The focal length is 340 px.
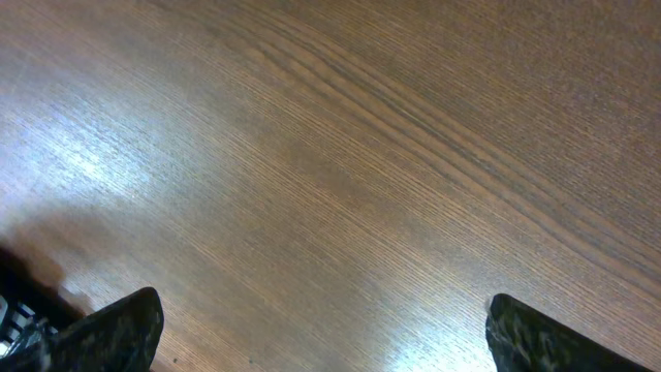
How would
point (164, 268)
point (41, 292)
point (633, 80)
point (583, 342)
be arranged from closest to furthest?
point (583, 342)
point (633, 80)
point (164, 268)
point (41, 292)

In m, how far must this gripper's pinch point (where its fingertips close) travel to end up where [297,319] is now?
0.210

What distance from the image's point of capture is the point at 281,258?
0.284 metres

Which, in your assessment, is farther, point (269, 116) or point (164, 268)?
point (164, 268)

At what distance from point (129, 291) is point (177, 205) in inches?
4.23

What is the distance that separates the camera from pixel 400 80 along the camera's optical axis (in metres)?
0.245

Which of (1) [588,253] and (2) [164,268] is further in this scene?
(2) [164,268]

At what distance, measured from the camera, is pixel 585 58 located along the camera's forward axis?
21.7 cm

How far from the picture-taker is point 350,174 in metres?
0.262

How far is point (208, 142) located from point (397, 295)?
201 millimetres

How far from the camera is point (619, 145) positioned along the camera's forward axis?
0.716 feet

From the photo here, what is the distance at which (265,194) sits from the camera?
0.920 feet

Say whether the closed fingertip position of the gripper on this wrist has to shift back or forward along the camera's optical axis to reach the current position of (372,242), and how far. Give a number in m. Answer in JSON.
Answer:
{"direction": "forward", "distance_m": 0.169}

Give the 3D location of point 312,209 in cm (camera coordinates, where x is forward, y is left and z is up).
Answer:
(27.2, 1.2, -1.9)

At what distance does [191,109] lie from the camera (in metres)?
0.287

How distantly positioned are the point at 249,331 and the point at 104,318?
250 millimetres

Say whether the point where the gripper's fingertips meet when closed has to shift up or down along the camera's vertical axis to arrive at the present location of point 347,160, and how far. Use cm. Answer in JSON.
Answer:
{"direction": "up", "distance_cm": 5.4}

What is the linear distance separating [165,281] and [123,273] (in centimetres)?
4.8

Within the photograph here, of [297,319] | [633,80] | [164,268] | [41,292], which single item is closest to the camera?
[633,80]

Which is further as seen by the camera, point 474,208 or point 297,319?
point 297,319

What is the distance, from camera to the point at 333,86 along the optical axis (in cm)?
25.7

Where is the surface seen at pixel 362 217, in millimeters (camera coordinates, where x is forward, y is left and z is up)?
(264, -27, -25)

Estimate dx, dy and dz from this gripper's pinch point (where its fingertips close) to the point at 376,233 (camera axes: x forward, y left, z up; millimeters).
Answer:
(168, -38, -2)

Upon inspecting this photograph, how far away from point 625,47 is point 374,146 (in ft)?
0.559

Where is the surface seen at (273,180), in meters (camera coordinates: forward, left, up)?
(0.277, 0.045, 0.004)

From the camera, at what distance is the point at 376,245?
0.864 feet

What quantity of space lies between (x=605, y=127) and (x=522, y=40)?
0.079 m
